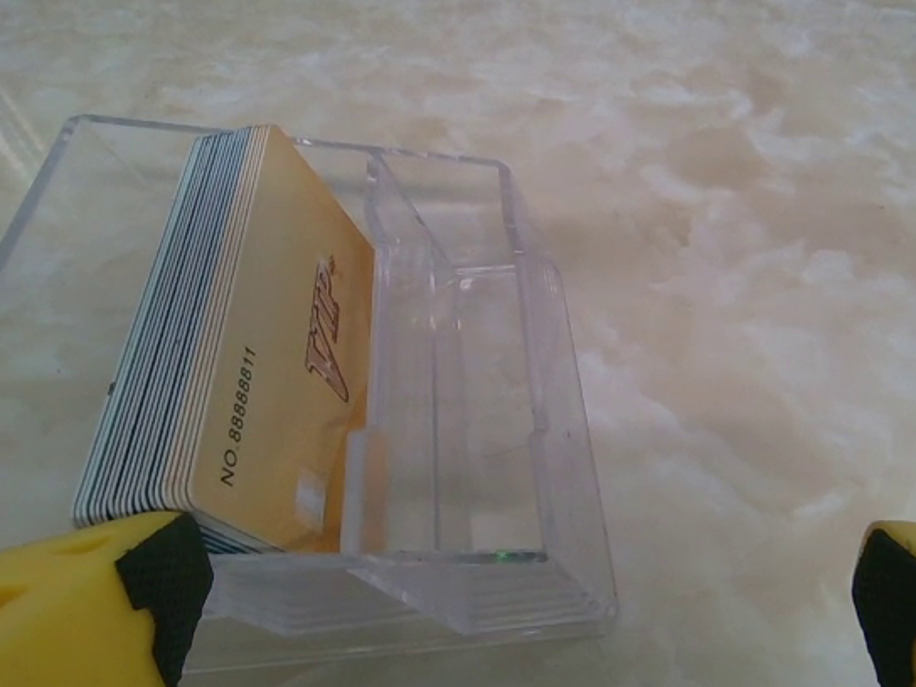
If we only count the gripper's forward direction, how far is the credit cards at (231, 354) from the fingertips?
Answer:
2.2 cm
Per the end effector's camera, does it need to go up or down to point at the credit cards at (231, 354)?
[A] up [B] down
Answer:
A
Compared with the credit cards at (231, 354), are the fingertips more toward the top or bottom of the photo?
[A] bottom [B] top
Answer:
A
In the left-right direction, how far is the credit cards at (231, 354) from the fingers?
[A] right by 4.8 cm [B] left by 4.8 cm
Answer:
B
